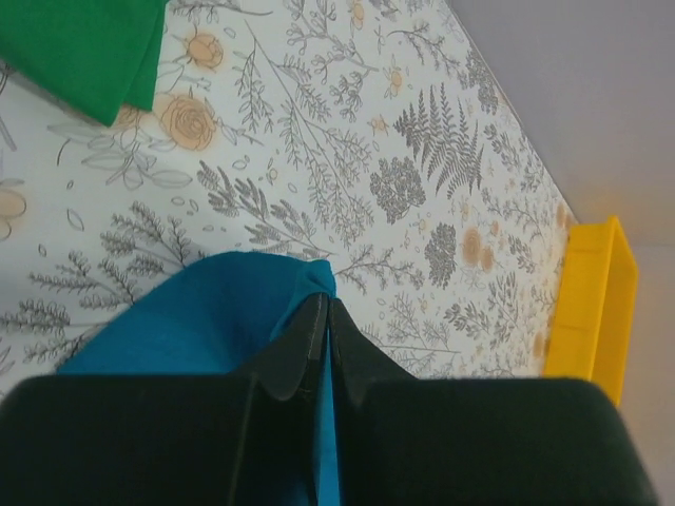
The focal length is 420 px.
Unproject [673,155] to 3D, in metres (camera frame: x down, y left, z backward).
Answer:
(-0.131, -0.443, -0.526)

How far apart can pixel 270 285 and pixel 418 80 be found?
0.23 m

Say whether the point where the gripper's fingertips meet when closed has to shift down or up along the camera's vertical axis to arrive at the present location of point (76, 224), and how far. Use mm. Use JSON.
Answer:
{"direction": "up", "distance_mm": 32}

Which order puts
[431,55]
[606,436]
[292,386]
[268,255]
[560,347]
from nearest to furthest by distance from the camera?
1. [606,436]
2. [292,386]
3. [268,255]
4. [431,55]
5. [560,347]

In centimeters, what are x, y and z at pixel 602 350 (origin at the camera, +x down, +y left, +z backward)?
(17.5, -51.0, -76.3)

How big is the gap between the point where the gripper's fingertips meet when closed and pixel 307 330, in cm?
4.2

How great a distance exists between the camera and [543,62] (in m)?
0.44

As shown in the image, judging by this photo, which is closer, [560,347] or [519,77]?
[519,77]

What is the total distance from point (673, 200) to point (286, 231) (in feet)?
2.18

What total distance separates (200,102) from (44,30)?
2.88 inches

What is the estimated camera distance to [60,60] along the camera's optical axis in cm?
15.5

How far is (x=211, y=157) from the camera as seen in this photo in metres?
0.22

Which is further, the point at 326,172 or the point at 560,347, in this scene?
the point at 560,347

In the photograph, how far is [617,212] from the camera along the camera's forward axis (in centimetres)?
69.7

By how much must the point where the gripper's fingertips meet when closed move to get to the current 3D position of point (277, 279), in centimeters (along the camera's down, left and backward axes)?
(-0.5, 2.8, -9.1)

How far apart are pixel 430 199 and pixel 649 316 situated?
650 mm

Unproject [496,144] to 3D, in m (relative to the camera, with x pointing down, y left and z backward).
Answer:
(-0.125, -0.186, -0.458)

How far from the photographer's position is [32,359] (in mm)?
167

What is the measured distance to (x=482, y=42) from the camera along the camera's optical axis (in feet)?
1.46

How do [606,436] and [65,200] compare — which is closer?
[606,436]

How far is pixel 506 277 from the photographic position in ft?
1.64

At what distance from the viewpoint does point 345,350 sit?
93 mm

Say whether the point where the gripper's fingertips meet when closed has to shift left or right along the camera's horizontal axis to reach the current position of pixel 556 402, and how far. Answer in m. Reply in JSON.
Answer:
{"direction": "right", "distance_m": 0.019}

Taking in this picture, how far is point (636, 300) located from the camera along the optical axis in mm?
774

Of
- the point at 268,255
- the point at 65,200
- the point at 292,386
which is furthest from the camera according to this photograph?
the point at 268,255

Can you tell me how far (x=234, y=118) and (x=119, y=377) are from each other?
0.21m
